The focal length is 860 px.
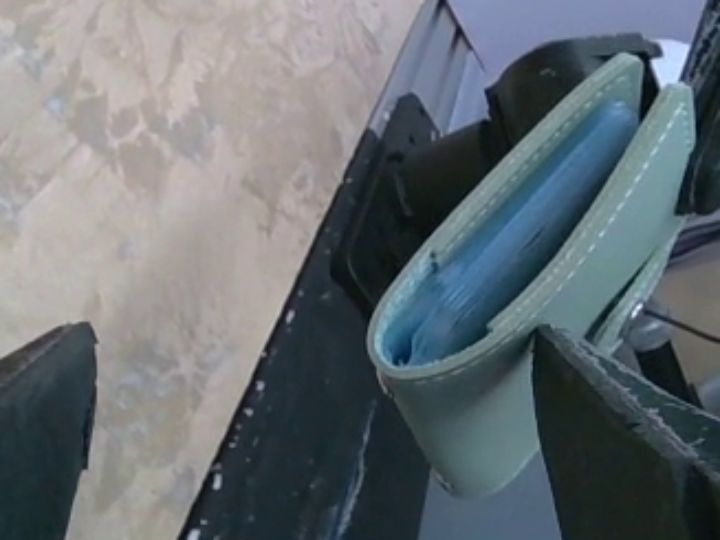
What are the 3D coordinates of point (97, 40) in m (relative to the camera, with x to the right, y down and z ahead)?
(-0.099, -0.086, 0.316)

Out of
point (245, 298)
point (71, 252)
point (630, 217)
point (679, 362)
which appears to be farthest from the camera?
point (679, 362)

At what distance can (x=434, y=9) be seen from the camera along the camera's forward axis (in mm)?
689

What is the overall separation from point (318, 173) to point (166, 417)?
18.2 cm

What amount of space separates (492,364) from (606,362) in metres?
0.020

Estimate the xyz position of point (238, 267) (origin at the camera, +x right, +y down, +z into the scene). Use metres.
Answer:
(-0.049, -0.001, 0.350)

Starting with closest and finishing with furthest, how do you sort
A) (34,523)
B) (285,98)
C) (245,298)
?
(34,523)
(245,298)
(285,98)

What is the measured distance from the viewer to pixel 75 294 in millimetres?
269

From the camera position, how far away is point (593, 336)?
164mm

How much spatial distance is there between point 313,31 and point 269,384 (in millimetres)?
236

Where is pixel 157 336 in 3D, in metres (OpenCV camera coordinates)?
(-0.069, 0.022, 0.295)

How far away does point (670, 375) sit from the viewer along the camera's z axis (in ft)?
2.681

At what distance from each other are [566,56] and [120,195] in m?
0.231

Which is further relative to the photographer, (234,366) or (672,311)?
(672,311)

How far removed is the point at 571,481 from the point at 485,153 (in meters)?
0.341

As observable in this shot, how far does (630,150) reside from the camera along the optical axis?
0.147m

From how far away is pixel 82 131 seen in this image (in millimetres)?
294

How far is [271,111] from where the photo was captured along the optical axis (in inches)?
16.39

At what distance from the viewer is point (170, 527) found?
0.899 feet

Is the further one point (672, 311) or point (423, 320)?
point (672, 311)

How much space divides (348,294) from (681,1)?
17.42 inches

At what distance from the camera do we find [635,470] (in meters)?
0.099
